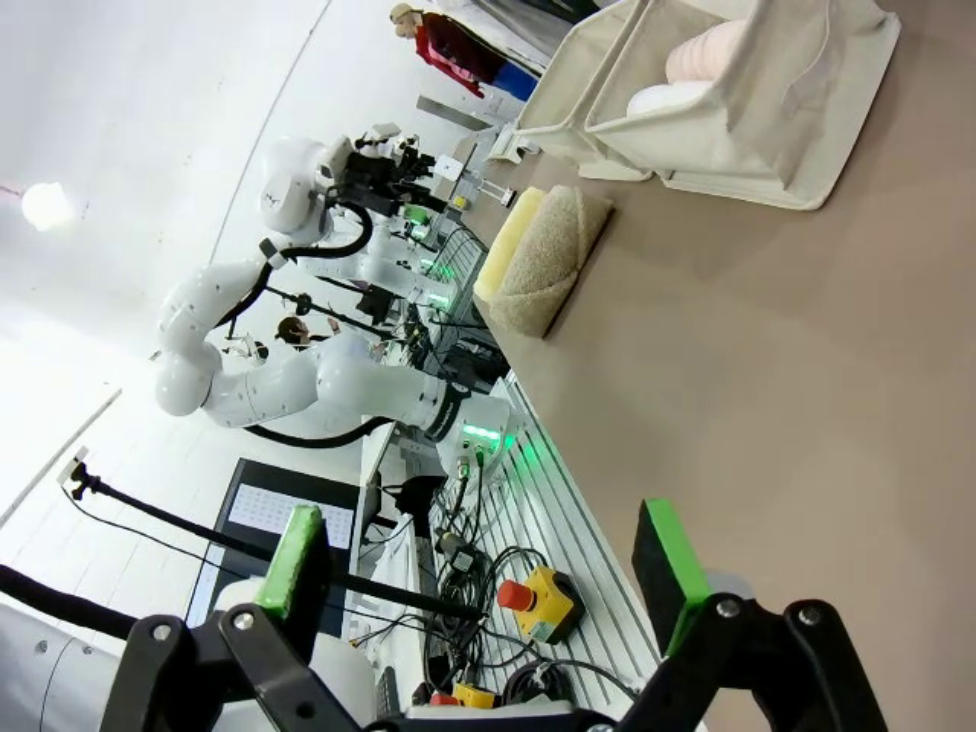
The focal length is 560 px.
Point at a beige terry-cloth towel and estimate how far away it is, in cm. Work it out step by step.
Pixel: (565, 229)
Edges: (513, 330), (582, 193)
Size in the image = sqrt((582 - 513)^2 + (330 - 193)^2) = 153 px
Physical size: about 20.2 cm
Depth = focal length * physical size / size in the image = 560 * 20.2 / 153 = 73.9 cm
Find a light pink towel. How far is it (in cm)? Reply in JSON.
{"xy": [703, 57], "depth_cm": 46.8}
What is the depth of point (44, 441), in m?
2.59
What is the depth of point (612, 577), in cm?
65.6
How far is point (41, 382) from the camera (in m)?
3.00
